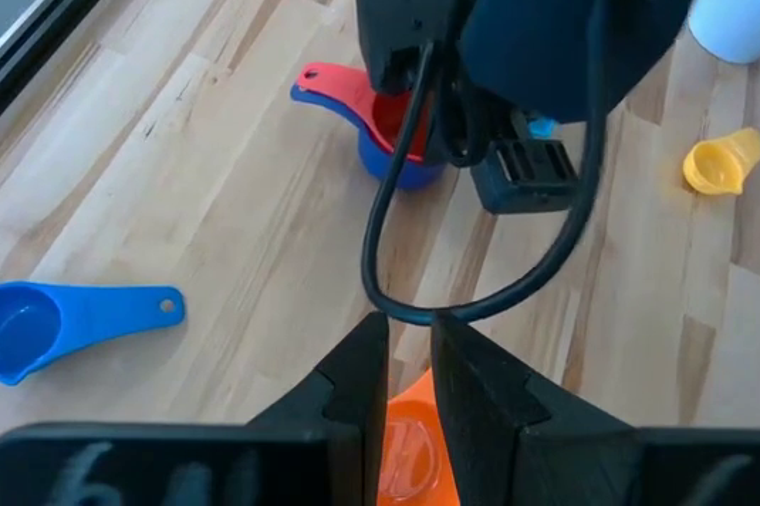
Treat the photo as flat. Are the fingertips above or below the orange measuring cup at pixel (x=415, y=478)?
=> above
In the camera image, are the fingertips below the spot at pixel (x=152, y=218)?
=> yes
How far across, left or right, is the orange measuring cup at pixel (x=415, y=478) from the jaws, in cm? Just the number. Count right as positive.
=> 2.0
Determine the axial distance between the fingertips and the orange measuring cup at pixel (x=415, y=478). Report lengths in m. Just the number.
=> 0.152
